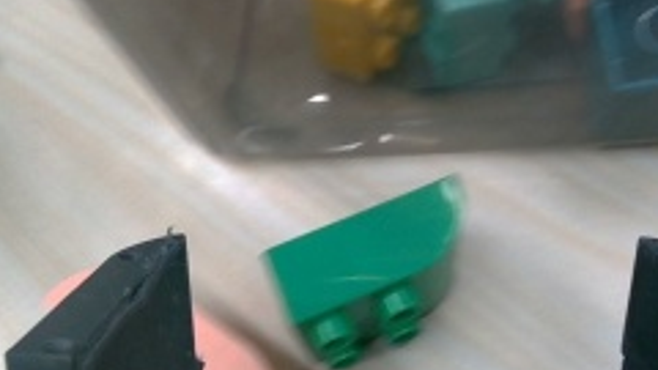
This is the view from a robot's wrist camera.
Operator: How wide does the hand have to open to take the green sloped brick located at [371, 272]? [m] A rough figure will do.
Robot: Looks like 0.04 m.
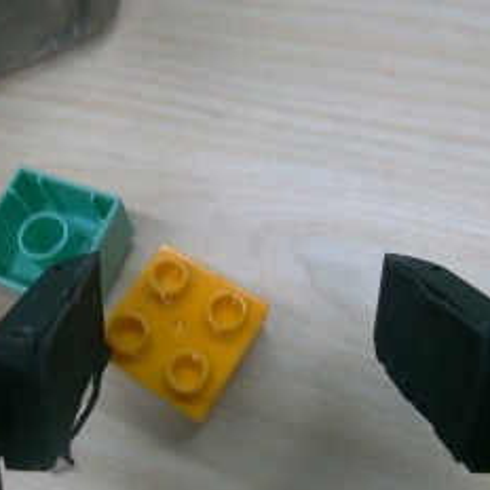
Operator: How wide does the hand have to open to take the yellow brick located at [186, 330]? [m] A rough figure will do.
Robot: Looks like 0.03 m.
